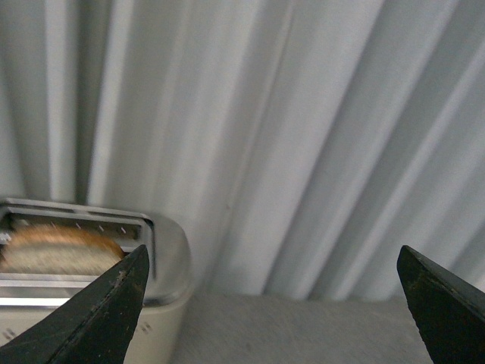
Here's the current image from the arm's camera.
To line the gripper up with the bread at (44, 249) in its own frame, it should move 20.0 cm left and 12.8 cm down.
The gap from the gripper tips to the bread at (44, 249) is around 27.6 cm.
